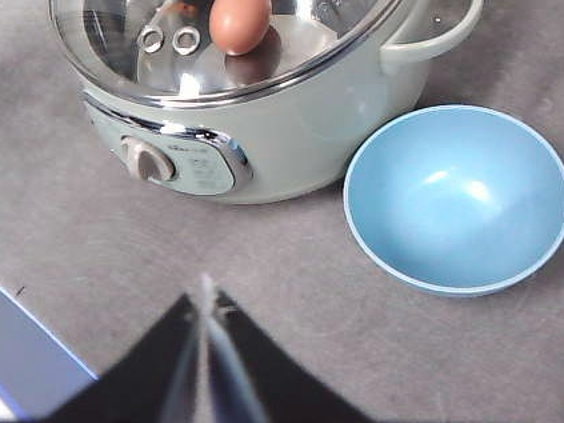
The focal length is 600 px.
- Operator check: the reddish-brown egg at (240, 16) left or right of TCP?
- I'd say right.
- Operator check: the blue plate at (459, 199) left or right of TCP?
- I'd say right.
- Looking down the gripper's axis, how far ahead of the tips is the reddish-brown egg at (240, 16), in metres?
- About 0.315 m.
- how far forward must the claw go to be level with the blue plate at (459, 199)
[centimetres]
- I'd say 24.0 cm.
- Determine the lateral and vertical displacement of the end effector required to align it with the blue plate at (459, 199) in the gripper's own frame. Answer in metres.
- The gripper should go 0.163 m right and 0.073 m down.
